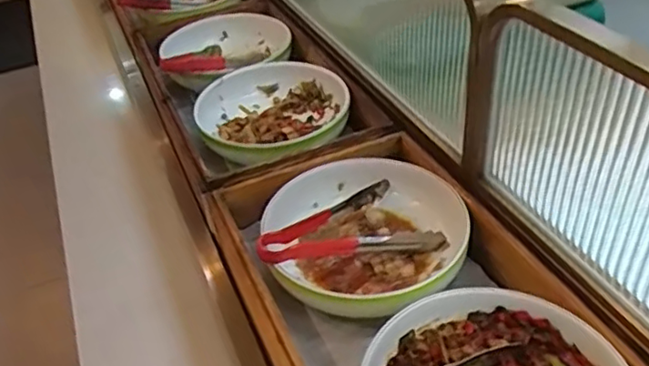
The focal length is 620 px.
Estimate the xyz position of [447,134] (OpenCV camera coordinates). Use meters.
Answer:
(0.241, -0.096, 1.211)

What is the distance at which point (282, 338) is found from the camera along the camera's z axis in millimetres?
619

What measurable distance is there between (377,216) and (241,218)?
0.594 ft

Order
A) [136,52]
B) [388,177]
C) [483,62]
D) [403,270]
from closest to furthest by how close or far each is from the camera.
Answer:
[483,62] → [403,270] → [388,177] → [136,52]

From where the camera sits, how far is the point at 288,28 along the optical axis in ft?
4.010

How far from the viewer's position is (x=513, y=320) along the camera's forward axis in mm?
625

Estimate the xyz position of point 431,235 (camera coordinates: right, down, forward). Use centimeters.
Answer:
(12.9, 6.3, 74.0)

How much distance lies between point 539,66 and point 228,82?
1.773 ft

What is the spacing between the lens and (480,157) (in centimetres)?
73.6

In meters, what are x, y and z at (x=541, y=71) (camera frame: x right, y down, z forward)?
(0.241, -0.124, 0.688)

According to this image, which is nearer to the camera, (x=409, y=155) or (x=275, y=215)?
(x=275, y=215)

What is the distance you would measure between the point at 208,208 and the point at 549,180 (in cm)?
43.7

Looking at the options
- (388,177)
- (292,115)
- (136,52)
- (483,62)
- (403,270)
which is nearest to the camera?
(483,62)

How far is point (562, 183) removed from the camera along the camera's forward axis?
79.2cm

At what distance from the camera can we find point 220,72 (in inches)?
41.70

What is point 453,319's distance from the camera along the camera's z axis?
0.642 meters

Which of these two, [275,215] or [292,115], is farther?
[292,115]

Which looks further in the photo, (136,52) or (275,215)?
(136,52)

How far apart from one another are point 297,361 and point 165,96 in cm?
55.0

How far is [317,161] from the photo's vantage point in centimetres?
82.8

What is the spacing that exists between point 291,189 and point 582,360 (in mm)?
398

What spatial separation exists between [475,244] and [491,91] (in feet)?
0.572

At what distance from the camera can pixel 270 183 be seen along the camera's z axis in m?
0.807
